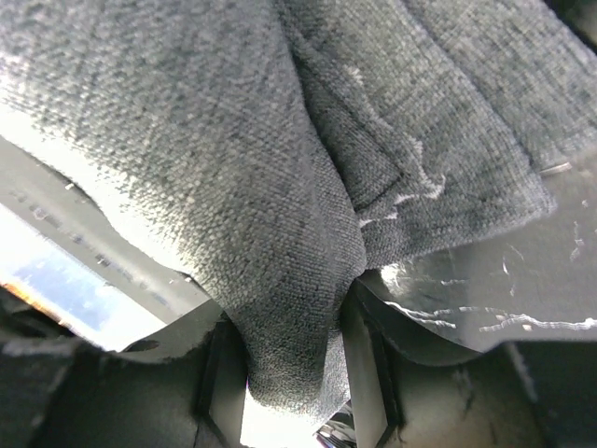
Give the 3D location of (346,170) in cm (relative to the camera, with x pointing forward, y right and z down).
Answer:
(9.4, 1.1, -1.5)

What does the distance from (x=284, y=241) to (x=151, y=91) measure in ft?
0.134

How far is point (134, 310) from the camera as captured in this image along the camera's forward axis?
0.331m

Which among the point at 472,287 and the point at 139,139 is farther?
the point at 472,287

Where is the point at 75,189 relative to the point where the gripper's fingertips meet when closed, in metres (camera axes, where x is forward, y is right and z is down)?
(0.054, -0.126, -0.041)

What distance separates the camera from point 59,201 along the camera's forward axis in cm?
22.3

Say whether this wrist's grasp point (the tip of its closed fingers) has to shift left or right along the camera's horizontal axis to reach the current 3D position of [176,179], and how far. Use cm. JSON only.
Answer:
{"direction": "left", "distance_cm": 2.2}

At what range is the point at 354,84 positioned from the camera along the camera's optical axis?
81 mm

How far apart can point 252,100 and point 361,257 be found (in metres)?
0.056

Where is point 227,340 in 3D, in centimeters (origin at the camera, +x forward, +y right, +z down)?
(8.3, -1.7, 2.5)

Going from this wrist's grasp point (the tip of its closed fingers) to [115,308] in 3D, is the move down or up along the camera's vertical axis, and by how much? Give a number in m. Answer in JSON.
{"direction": "down", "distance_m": 0.059}

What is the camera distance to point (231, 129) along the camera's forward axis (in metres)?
0.069

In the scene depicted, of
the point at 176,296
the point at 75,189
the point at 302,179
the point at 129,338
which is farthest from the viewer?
the point at 129,338

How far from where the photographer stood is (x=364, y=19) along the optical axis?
7.3 cm

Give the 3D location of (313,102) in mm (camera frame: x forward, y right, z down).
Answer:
(85, 3, -29)

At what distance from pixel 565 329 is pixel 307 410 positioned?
0.089 meters

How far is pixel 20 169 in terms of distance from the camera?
0.212 meters

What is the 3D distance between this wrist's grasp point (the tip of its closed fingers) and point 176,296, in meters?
0.143

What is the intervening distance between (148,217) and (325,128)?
0.148ft

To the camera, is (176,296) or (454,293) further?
(176,296)

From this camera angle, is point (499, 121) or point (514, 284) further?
point (514, 284)

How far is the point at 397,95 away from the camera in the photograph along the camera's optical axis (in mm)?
79

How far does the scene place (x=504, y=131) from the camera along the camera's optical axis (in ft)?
0.250

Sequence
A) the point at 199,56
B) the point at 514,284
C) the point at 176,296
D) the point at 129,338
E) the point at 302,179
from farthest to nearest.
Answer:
the point at 129,338
the point at 176,296
the point at 514,284
the point at 302,179
the point at 199,56

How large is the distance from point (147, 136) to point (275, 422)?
0.101 metres

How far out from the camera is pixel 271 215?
0.080 metres

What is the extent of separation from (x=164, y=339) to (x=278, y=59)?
6.2cm
